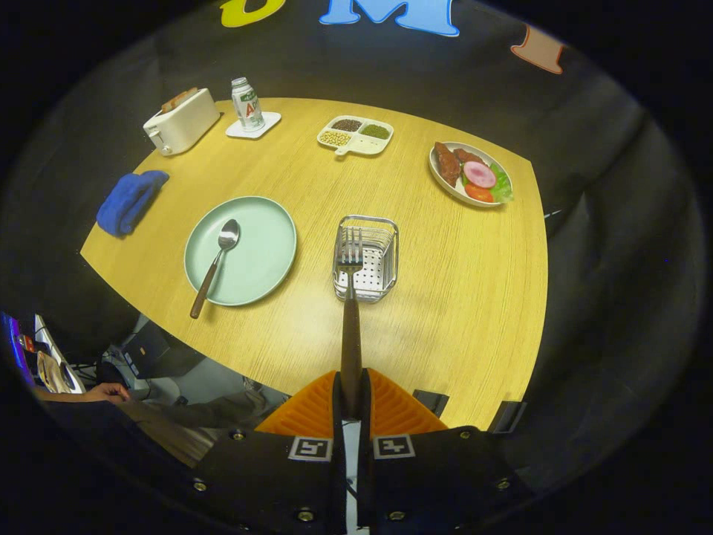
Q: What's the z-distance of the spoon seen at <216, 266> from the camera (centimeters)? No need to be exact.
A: 35 cm.
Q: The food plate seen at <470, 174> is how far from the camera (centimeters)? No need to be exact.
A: 45 cm.
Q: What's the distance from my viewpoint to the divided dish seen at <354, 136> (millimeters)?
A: 492 mm.
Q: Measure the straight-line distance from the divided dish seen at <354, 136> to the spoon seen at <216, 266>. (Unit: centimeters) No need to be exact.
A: 44 cm.
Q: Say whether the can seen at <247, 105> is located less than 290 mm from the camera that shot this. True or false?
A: False.
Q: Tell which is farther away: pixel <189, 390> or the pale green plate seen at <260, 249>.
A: Pixel <189, 390>.
